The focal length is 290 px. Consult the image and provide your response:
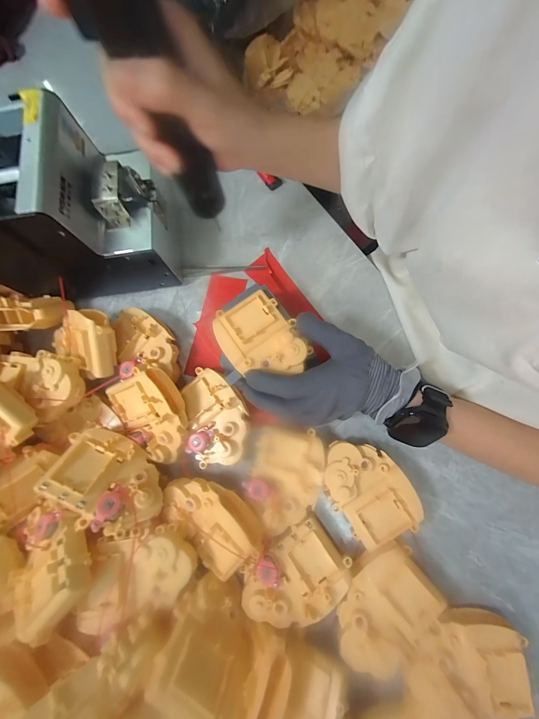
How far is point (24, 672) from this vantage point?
21.4cm

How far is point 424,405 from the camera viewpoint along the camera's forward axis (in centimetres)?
25.5

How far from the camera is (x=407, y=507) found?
0.871 ft

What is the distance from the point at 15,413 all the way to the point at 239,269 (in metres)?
0.265

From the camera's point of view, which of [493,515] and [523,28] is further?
[493,515]

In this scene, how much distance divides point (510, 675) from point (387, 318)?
1.078 feet

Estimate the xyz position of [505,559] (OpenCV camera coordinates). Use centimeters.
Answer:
(22.9, 19.4, 27.7)

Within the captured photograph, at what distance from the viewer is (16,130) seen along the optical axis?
10.76 inches

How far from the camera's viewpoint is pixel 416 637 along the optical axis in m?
0.244

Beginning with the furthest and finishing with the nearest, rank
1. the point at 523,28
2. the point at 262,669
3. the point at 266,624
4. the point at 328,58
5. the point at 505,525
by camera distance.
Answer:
1. the point at 328,58
2. the point at 505,525
3. the point at 266,624
4. the point at 262,669
5. the point at 523,28

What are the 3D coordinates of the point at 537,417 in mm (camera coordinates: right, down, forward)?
(217, 47, 231)

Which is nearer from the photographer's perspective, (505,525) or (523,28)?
(523,28)

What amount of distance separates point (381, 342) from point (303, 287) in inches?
4.48

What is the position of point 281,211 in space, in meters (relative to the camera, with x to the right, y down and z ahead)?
(0.016, -0.194, 0.373)

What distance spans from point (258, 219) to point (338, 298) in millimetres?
152

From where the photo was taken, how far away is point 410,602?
0.250m

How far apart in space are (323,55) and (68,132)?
2.485ft

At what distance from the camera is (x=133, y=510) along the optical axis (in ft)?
0.824

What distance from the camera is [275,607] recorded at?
255 millimetres

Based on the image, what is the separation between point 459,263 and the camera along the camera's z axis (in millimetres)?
223

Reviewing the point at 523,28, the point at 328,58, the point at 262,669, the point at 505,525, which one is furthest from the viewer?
the point at 328,58

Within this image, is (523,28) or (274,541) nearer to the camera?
(523,28)

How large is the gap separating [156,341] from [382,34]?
0.807 metres
